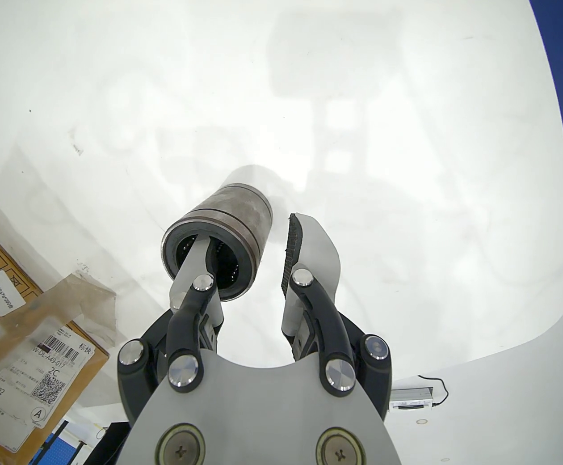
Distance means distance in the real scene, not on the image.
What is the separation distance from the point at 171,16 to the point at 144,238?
16.7cm

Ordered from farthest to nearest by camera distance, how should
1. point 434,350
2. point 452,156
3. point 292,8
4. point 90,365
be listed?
point 90,365, point 434,350, point 452,156, point 292,8

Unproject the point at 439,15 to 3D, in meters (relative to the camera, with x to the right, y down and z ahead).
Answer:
(0.087, -0.118, 0.103)

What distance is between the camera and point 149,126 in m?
0.15

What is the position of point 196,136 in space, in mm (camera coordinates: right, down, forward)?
(-61, -68, 146)

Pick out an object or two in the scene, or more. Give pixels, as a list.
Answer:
- steel cylinder (237,210)

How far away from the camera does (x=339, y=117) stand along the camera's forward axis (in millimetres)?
132

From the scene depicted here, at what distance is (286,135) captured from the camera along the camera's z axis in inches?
5.51

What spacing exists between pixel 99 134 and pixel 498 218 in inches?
11.94

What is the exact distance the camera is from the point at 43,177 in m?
0.17

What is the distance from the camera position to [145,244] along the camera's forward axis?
192 millimetres

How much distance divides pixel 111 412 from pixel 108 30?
585 mm

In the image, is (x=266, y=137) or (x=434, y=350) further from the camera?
(x=434, y=350)

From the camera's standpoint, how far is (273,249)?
18.0cm

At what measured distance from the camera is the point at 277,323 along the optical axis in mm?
216

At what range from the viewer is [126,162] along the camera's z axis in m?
0.16

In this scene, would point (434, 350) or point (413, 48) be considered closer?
point (413, 48)

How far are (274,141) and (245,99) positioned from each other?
32mm
